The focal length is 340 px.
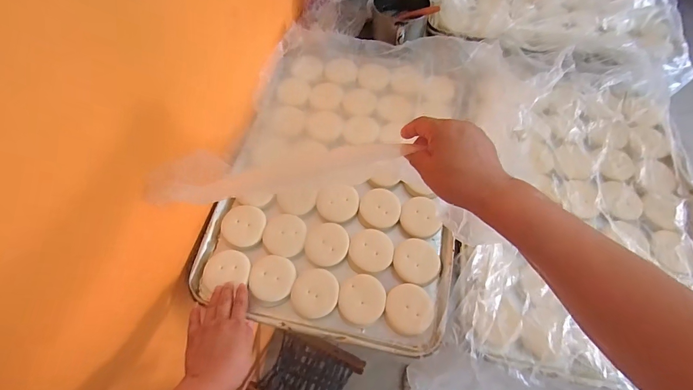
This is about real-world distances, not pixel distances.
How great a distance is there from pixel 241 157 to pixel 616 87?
0.735 metres

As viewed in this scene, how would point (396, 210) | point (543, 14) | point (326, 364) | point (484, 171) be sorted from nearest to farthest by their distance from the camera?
point (484, 171) < point (396, 210) < point (543, 14) < point (326, 364)

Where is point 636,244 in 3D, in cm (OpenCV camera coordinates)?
(46.4, 7.8, 54.2)

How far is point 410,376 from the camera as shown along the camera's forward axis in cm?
65.2

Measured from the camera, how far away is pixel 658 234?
0.550m

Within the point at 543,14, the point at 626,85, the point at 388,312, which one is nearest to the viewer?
the point at 388,312

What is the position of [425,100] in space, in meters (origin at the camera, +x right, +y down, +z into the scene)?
(0.156, -0.187, 0.670)

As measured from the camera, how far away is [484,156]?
0.311 m

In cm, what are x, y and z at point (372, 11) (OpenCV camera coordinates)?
(5.8, -40.7, 75.4)

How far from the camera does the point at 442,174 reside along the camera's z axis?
31.9cm

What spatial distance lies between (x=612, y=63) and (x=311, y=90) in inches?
24.21

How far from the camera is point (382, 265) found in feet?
1.777

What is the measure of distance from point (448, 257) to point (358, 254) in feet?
0.484

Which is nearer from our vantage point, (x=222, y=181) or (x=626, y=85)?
(x=222, y=181)

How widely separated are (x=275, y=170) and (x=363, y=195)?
0.551ft

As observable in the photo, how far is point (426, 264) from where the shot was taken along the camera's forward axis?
1.787 feet

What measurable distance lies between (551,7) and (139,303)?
100.0 centimetres

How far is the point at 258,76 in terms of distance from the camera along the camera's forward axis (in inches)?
24.22

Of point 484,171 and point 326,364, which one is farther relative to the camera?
point 326,364

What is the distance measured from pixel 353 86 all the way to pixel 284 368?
75.7cm

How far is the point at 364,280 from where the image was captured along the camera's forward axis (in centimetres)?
52.6

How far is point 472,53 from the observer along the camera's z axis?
66.2cm

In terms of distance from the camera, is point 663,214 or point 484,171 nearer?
point 484,171
